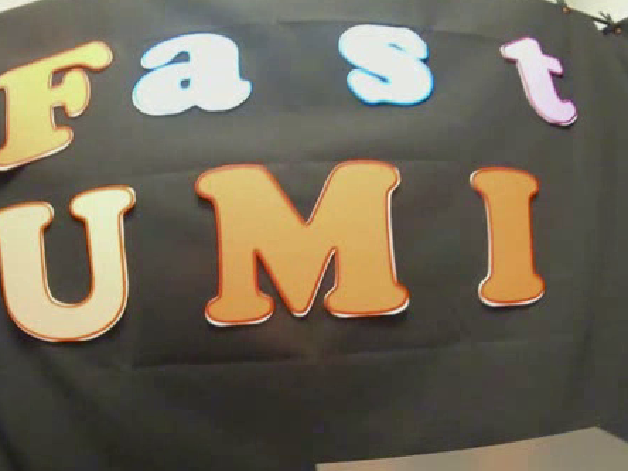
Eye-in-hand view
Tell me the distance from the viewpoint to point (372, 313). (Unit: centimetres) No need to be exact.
86 cm
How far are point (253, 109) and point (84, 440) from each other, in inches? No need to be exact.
34 in
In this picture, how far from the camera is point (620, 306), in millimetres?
911 mm
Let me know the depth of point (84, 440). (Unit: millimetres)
789 mm
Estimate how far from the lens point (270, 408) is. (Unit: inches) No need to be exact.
32 in
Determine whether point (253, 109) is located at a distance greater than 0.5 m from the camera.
Yes
